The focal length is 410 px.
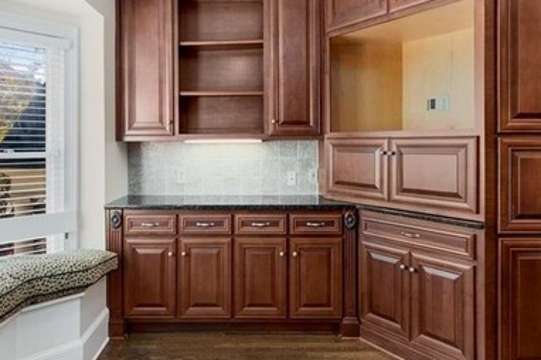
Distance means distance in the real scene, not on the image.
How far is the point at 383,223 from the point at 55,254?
6.81 ft

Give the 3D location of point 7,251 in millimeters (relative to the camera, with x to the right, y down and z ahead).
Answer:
(-1675, 452, 2566)

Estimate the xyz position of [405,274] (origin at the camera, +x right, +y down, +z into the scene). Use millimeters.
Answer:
(820, 566, 2699)

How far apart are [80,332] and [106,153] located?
115cm

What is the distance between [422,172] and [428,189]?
106mm

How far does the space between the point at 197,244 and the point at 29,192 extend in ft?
3.84

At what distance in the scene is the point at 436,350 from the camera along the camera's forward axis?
8.46 ft

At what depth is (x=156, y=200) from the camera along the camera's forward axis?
10.2ft

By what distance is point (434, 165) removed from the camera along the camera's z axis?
253 cm

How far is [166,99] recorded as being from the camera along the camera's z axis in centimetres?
304

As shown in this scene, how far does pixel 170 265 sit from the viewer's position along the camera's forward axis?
291 centimetres

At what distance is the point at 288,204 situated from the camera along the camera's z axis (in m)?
2.95

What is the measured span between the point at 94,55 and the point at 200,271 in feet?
5.55

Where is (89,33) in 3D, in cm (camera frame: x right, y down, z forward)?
(-128, -104, 275)

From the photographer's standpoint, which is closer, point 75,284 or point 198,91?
point 75,284

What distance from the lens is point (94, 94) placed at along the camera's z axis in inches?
110

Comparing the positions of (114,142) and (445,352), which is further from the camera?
(114,142)

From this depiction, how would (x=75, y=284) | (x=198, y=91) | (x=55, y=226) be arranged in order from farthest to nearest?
(x=198, y=91) → (x=55, y=226) → (x=75, y=284)

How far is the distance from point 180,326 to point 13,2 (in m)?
2.44

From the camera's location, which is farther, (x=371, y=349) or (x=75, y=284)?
(x=371, y=349)

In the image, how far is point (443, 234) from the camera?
2.49 metres

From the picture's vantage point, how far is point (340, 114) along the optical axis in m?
3.23

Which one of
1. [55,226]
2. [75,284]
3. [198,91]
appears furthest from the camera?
[198,91]
